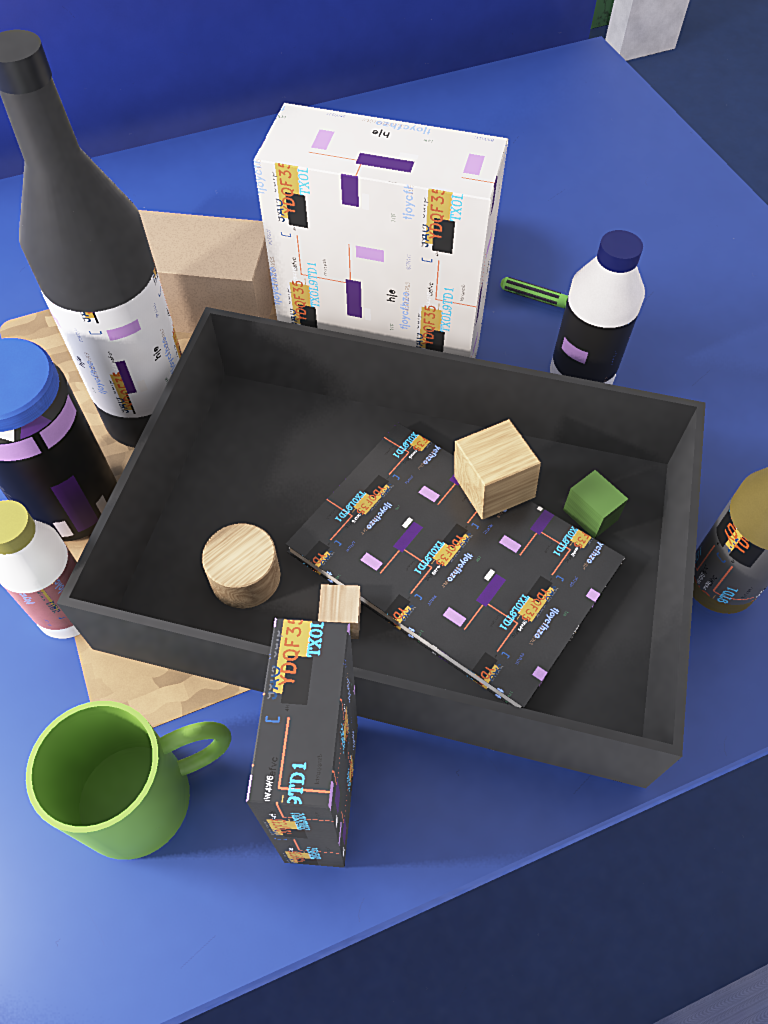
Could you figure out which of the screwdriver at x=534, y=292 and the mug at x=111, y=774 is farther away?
The screwdriver

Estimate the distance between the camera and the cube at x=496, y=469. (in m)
Roughly 0.579 m

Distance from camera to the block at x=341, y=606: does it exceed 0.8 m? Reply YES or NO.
NO

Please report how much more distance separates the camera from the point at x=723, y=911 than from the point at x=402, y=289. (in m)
Roughly 0.739 m

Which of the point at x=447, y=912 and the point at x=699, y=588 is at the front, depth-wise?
The point at x=699, y=588

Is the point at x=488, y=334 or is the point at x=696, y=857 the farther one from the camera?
The point at x=696, y=857

